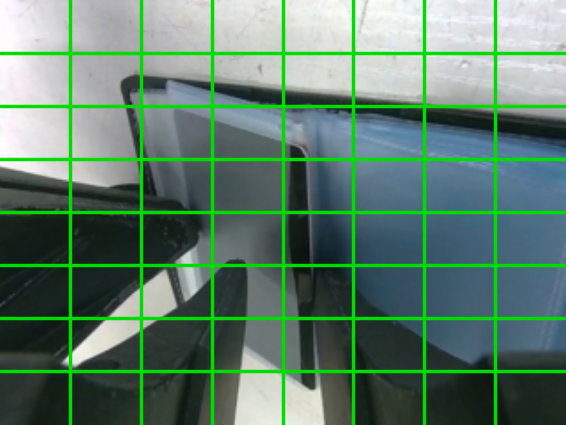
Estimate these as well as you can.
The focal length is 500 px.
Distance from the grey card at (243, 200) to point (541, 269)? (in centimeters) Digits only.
8.5

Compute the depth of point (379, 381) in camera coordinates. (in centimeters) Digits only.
6.3

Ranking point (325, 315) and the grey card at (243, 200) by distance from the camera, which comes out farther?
grey card at (243, 200)

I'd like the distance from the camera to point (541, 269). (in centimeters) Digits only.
10.1

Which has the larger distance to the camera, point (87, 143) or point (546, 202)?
point (87, 143)

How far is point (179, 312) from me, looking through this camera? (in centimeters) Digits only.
10.1

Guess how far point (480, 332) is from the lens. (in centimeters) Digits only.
11.7

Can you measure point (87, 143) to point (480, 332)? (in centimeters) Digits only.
16.4

